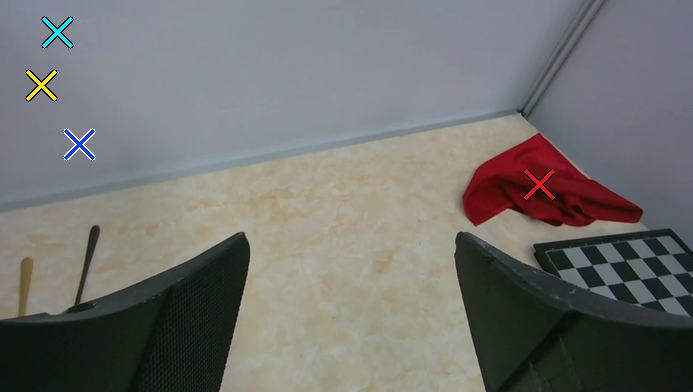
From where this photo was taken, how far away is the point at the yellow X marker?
about 0.416 metres
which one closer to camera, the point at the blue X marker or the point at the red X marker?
the point at the blue X marker
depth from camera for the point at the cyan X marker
about 0.387 metres
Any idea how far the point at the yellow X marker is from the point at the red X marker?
about 0.756 metres
